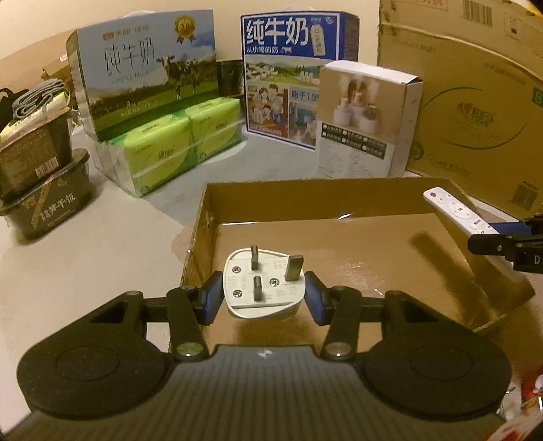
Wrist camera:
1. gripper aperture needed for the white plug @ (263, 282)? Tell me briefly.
I'd put it at 4.5 cm.
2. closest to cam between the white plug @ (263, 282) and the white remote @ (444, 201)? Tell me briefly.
Should be the white plug.
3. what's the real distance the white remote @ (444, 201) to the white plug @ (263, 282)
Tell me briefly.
Around 20.8 cm.
